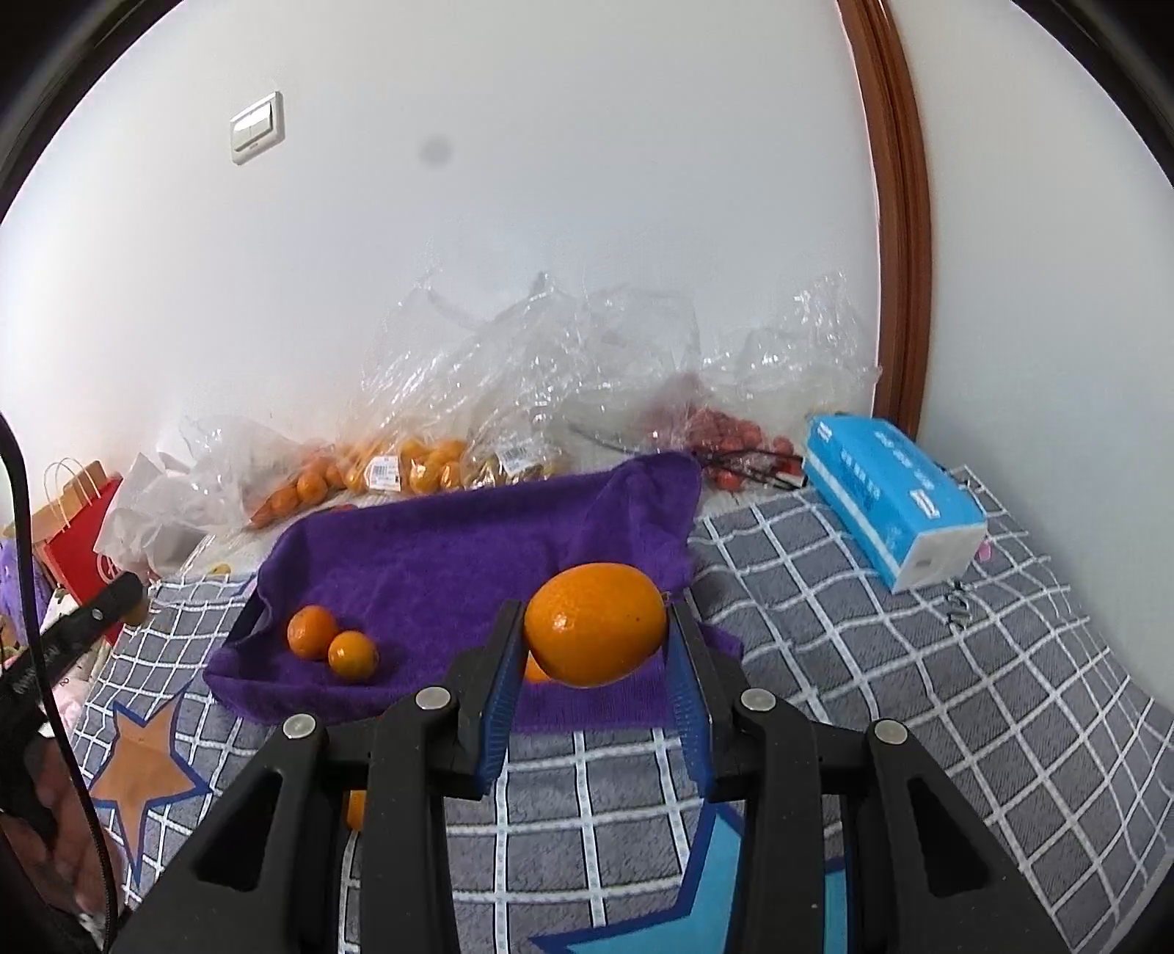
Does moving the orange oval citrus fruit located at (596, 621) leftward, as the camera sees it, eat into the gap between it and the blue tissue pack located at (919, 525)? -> no
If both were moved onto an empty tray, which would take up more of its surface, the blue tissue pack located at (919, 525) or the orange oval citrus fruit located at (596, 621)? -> the blue tissue pack
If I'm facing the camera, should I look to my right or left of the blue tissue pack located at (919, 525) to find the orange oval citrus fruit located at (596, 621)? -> right
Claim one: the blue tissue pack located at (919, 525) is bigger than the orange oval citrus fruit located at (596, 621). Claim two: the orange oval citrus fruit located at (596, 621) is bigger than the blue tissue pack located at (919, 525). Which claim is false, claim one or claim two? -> claim two
